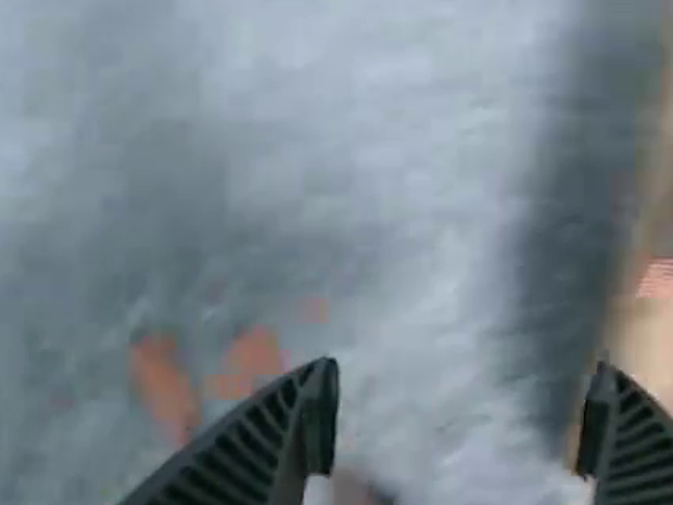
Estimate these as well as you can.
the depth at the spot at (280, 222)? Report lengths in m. The camera is 0.219 m from the spot at (280, 222).
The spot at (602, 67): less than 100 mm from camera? No.
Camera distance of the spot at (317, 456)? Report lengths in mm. Its depth is about 116 mm.
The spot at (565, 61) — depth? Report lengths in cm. I'd estimate 22.2 cm.
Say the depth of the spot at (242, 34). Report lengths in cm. Roughly 23.7 cm.
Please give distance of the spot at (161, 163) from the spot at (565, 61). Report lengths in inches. They're about 5.2 in apart.
